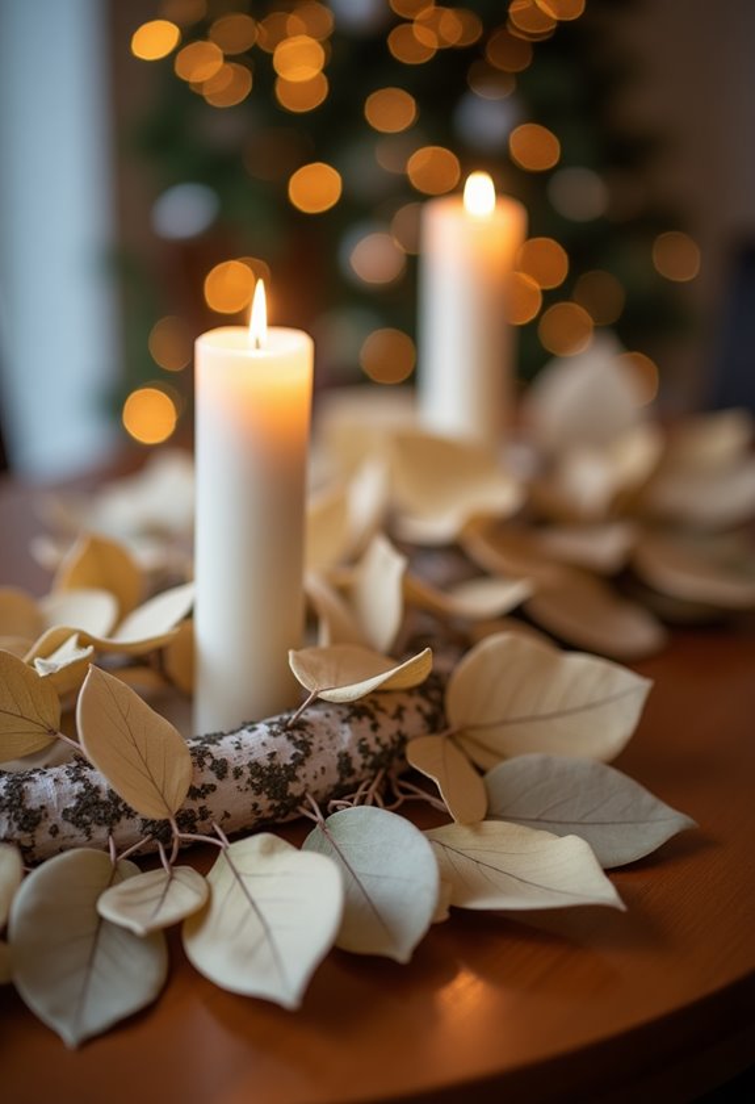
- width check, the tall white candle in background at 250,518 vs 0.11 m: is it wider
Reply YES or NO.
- NO
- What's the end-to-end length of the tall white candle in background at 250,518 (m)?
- about 0.194 m
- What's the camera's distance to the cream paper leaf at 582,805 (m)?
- about 0.751 m
